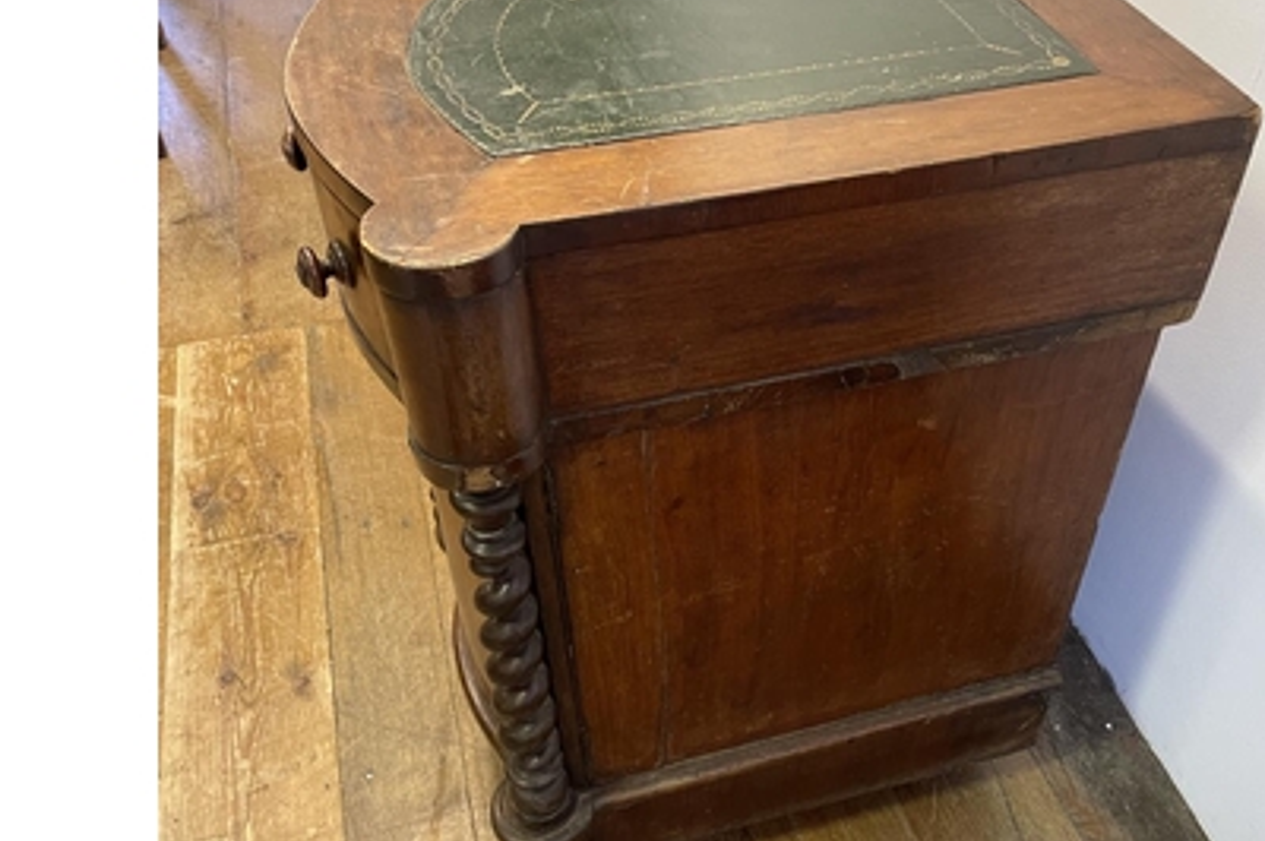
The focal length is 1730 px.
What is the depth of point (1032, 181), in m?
1.277
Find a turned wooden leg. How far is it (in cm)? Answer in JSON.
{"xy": [517, 700], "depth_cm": 151.6}
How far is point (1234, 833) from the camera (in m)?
1.784
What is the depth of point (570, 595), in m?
1.462
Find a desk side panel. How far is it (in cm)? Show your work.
Pixel: (830, 548)
Edges: (570, 649), (1121, 441)
Size in the image = √((1121 − 570)² + (649 − 441)²) = 589 px
True size ≈ 51.9 cm
Distance = focal length × true size ÷ size in the image = 1730 × 51.9 ÷ 589 = 152.4 cm
